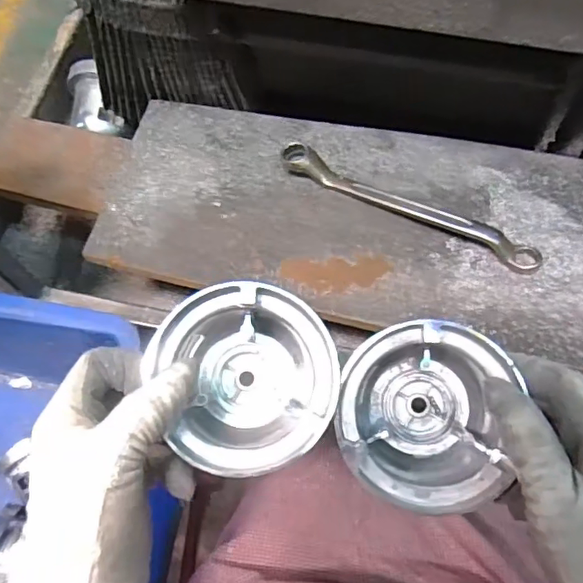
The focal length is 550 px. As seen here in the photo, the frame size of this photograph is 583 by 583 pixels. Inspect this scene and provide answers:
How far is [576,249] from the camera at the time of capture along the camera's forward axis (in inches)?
16.62

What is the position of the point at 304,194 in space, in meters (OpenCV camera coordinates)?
(0.010, -0.080, 0.449)

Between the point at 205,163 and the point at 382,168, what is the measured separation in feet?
0.484

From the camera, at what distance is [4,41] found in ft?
4.806

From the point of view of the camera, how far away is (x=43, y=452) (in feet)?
0.805

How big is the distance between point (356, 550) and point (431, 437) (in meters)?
0.199

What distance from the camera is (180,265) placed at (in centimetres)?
42.1

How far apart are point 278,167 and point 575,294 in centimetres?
25.2

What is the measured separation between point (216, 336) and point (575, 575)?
21.7cm

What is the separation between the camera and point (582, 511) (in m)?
0.228

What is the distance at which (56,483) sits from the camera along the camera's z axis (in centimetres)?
23.7

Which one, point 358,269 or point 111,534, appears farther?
point 358,269

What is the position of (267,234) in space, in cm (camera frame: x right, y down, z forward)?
(-1.9, -4.5, 43.0)

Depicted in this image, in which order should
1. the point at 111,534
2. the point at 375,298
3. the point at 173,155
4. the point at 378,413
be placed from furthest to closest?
the point at 173,155 → the point at 375,298 → the point at 378,413 → the point at 111,534

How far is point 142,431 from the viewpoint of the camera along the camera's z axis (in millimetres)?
240

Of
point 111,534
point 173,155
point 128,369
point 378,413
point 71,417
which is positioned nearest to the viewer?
point 111,534

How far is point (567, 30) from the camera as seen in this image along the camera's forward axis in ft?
1.084

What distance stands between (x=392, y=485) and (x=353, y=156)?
0.278 meters

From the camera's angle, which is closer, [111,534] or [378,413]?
[111,534]

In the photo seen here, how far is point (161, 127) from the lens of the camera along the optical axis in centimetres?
47.4

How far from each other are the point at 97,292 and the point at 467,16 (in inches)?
16.06

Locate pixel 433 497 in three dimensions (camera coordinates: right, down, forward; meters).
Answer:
(0.072, 0.104, 0.276)
